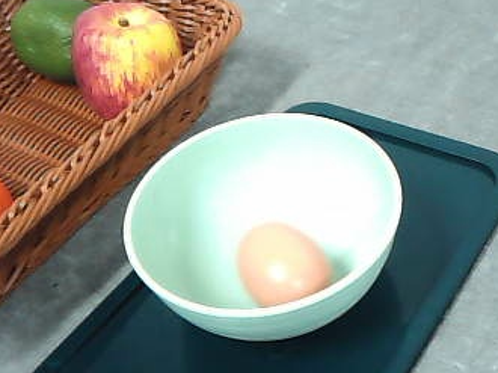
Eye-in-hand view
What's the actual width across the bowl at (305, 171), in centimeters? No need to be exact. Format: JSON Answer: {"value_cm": 13}
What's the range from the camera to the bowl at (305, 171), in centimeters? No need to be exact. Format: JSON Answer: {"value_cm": 37}
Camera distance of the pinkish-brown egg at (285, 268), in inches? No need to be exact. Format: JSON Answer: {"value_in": 14}
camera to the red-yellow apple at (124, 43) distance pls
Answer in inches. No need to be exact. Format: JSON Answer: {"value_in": 16}
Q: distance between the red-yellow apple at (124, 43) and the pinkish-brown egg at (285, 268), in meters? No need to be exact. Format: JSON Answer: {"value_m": 0.18}
